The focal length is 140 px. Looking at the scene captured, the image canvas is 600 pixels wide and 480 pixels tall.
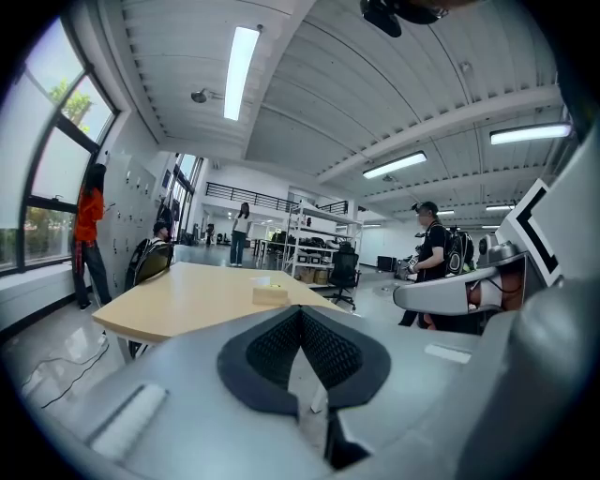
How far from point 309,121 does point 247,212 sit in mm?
2292

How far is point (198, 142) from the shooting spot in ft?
6.898

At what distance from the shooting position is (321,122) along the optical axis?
1.694 metres

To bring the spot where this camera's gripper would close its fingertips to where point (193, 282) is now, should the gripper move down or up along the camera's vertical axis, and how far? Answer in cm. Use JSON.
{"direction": "down", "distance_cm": 19.8}

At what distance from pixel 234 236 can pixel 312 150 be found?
8.366ft

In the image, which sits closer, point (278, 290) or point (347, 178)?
point (278, 290)

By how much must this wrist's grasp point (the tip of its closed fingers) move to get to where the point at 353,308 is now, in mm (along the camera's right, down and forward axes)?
(926, 1183, 2129)

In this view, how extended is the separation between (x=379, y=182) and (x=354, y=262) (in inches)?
84.86

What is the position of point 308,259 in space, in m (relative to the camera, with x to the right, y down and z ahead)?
(0.185, 0.457, 3.062)

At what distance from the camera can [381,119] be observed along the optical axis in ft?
4.602

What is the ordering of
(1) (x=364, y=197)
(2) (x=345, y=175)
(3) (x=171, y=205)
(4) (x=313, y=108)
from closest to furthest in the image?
1. (4) (x=313, y=108)
2. (3) (x=171, y=205)
3. (2) (x=345, y=175)
4. (1) (x=364, y=197)

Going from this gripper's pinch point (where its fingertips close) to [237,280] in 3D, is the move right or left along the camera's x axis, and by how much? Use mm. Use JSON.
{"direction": "left", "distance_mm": 432}

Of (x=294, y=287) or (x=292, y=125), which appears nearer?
(x=294, y=287)

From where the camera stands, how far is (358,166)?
8.770ft

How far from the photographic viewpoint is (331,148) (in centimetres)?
228.6

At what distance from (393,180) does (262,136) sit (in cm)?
260.1

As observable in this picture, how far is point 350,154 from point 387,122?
3.183 ft

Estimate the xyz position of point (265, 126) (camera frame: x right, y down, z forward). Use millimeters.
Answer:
(-547, -1776, 1855)

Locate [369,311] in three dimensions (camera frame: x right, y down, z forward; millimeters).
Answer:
(1260, 1335, 2253)

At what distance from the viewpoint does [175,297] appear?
45.5 cm

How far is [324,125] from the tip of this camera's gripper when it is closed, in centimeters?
239.5

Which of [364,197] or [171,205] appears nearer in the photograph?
[171,205]

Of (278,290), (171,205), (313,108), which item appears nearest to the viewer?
(278,290)

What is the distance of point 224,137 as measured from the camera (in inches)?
82.67

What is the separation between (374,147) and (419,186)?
1952 mm

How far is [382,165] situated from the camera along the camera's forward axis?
2050 millimetres

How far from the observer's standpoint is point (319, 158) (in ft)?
8.736
